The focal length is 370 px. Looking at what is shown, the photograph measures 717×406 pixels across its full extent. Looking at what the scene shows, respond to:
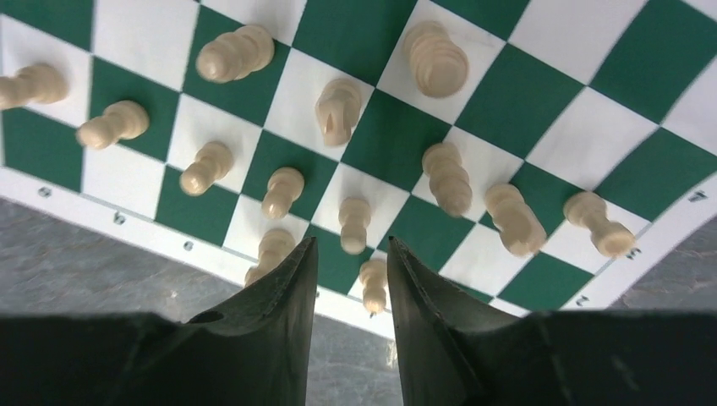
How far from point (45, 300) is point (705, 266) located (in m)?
0.379

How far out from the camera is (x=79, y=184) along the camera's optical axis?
0.594 ft

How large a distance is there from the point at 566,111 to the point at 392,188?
8.0cm

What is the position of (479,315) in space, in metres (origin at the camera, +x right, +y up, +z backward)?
(0.025, -0.022, -0.073)

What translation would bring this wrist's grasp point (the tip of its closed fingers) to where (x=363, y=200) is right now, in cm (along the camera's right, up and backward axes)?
(0.5, 1.9, -2.7)

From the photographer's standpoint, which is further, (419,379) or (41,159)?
(41,159)

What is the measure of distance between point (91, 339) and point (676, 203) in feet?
0.717

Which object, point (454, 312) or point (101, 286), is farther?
point (101, 286)

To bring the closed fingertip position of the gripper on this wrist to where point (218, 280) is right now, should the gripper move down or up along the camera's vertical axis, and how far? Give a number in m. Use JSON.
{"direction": "down", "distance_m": 0.027}

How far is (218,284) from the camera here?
0.211 meters

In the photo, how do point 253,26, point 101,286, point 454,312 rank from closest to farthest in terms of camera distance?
point 454,312
point 253,26
point 101,286

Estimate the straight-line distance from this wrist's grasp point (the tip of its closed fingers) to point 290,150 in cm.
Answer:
5.3

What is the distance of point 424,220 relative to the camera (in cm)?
18.0

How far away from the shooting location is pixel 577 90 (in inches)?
5.68

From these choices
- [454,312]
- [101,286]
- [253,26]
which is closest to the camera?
[454,312]

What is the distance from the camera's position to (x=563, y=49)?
13.7 cm

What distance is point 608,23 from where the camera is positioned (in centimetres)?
13.2

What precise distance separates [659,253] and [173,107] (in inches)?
9.56

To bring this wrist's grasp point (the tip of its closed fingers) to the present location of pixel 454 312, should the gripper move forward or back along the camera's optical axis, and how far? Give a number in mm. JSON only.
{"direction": "back", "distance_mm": 74}

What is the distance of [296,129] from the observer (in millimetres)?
160

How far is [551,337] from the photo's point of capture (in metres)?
0.033

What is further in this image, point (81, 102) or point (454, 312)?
point (81, 102)

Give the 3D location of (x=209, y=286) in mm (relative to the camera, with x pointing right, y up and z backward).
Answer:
(-86, -48, -212)

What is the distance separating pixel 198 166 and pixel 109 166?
0.060m

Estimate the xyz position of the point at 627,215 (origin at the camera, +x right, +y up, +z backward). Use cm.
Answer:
(12.9, -0.6, -17.2)

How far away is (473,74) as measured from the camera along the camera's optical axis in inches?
5.67

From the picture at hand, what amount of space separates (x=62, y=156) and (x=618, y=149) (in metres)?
0.255
